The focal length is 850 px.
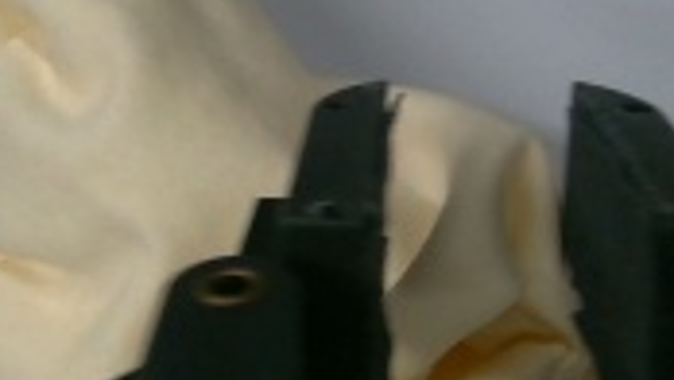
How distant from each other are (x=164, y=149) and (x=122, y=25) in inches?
1.05

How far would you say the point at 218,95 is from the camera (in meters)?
0.147

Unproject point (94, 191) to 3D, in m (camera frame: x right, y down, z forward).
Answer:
(-0.038, 0.000, 0.139)

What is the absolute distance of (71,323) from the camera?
14.5 centimetres

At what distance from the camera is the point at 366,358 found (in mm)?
76

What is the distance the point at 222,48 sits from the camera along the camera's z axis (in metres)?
0.157

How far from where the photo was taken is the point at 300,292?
69 mm

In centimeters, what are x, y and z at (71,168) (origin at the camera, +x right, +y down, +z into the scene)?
(-4.3, -0.4, 14.1)

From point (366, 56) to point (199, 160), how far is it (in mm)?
83

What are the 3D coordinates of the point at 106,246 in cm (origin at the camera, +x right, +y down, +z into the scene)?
(-3.7, 0.9, 14.0)

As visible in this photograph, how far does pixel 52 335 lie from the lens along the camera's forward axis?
0.147 m

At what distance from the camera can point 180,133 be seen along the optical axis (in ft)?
0.461

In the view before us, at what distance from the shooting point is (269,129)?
5.68 inches

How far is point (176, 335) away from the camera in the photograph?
0.065 m
